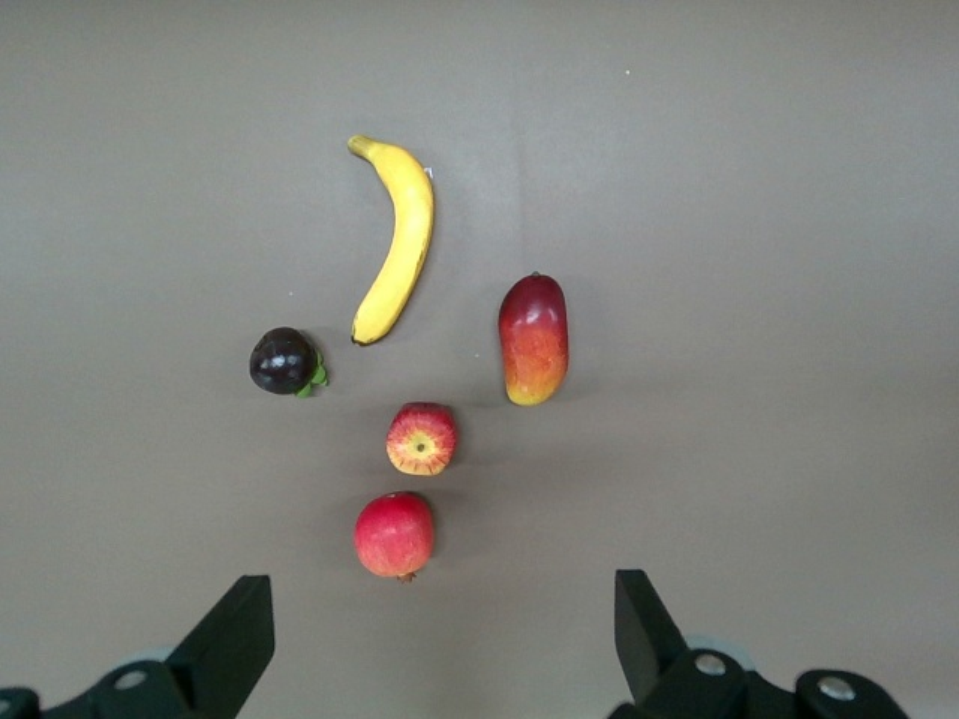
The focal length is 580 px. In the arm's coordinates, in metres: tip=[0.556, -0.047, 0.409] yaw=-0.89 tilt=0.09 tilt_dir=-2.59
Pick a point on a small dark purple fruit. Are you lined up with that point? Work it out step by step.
Small dark purple fruit: at (285, 360)
Spot straight below the gripper: (479, 353)
Error right in the image ≈ -0.173 m
Error up in the image ≈ 0.005 m
Image right, in the arm's axes = (cos(yaw), sin(yaw)) = (cos(-0.89), sin(-0.89)) = (0.629, -0.777)
Image up, in the arm's axes = (-sin(yaw), cos(yaw)) = (0.777, 0.629)
Move = error right * image right + error up * image up = -0.173 * (0.629, -0.777) + 0.005 * (0.777, 0.629) = (-0.105, 0.138) m
Target = tip + move = (0.556, -0.047) + (-0.105, 0.138) = (0.451, 0.091) m
Length of the move = sqrt((-0.105)^2 + 0.138^2) = 0.173 m
Lined up (within 0.02 m)? 0.173 >= 0.02, so no
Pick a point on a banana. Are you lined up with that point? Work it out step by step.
Banana: at (405, 179)
Spot straight below the gripper: (479, 353)
Error right in the image ≈ -0.061 m
Error up in the image ≈ 0.161 m
Image right, in the arm's axes = (cos(yaw), sin(yaw)) = (cos(-0.89), sin(-0.89)) = (0.629, -0.777)
Image up, in the arm's axes = (-sin(yaw), cos(yaw)) = (0.777, 0.629)
Move = error right * image right + error up * image up = -0.061 * (0.629, -0.777) + 0.161 * (0.777, 0.629) = (0.087, 0.149) m
Target = tip + move = (0.556, -0.047) + (0.087, 0.149) = (0.643, 0.102) m
Length of the move = sqrt(0.087^2 + 0.149^2) = 0.173 m
Lined up (within 0.02 m)? 0.173 >= 0.02, so no
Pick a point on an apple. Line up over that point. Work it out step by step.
Apple: at (421, 438)
Spot straight below the gripper: (479, 353)
Error right in the image ≈ -0.051 m
Error up in the image ≈ -0.066 m
Image right, in the arm's axes = (cos(yaw), sin(yaw)) = (cos(-0.89), sin(-0.89)) = (0.629, -0.777)
Image up, in the arm's axes = (-sin(yaw), cos(yaw)) = (0.777, 0.629)
Move = error right * image right + error up * image up = -0.051 * (0.629, -0.777) + (-0.066) * (0.777, 0.629) = (-0.083, -0.002) m
Target = tip + move = (0.556, -0.047) + (-0.083, -0.002) = (0.473, -0.049) m
Length of the move = sqrt((-0.083)^2 + (-0.002)^2) = 0.083 m
Lined up before the move (within 0.02 m)? 0.083 >= 0.02, so no
